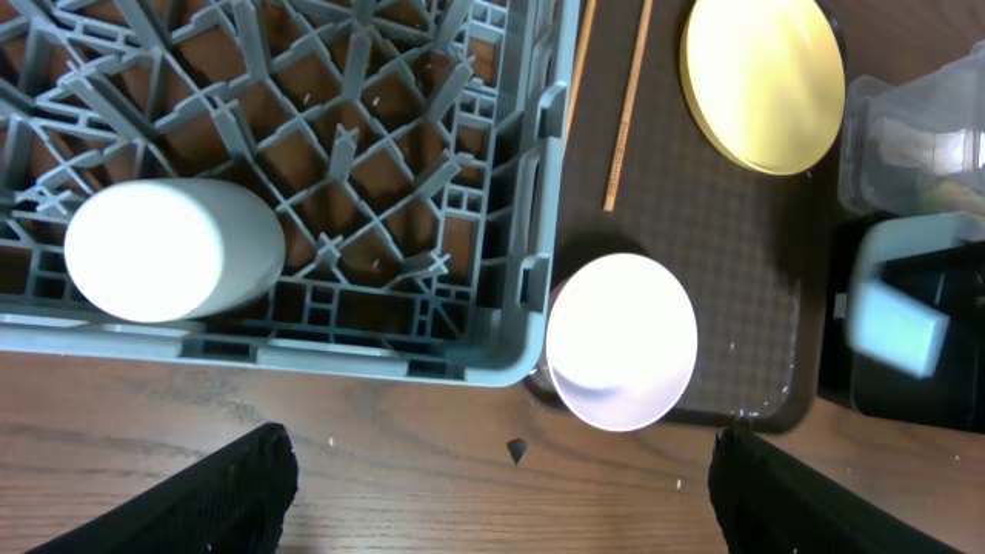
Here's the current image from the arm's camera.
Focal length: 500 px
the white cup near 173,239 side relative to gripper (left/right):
left
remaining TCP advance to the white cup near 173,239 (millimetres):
113
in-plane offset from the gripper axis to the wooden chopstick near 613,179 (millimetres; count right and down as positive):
91, 31
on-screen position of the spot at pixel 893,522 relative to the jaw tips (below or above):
below
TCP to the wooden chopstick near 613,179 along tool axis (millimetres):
314
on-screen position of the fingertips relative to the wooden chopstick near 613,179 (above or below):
below
